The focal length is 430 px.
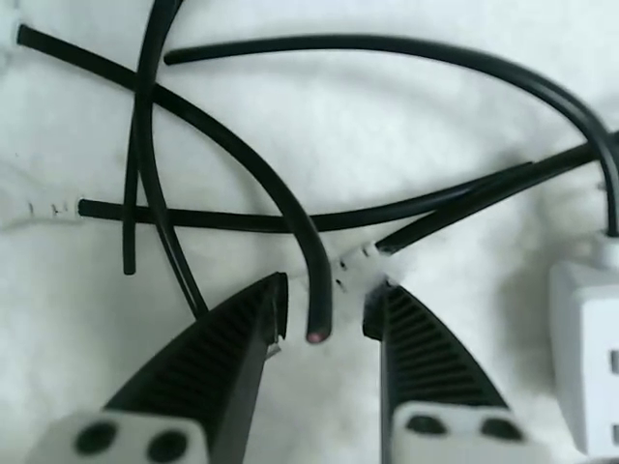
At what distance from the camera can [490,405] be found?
0.084 meters

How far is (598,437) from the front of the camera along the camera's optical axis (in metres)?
0.109

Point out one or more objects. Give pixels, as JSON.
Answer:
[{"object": "crossed black cables", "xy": [242, 163]}]

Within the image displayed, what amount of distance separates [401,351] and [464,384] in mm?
16

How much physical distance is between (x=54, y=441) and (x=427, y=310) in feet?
0.283

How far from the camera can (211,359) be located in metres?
0.093

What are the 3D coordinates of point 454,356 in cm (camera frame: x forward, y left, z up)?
(9.9, -3.1, -2.8)

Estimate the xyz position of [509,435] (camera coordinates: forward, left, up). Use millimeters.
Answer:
(74, -32, -35)

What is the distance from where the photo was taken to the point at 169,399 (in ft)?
0.267

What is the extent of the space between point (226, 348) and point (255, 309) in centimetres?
1.7

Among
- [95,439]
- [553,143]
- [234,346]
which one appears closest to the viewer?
[95,439]

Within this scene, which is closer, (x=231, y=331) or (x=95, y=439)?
(x=95, y=439)

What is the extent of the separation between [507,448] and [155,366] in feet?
0.222

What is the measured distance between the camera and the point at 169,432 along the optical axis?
0.071 m

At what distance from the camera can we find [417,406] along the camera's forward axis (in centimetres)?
8.0

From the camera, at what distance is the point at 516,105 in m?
0.120

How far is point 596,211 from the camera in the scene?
0.401 ft

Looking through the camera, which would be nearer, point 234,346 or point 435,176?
point 234,346
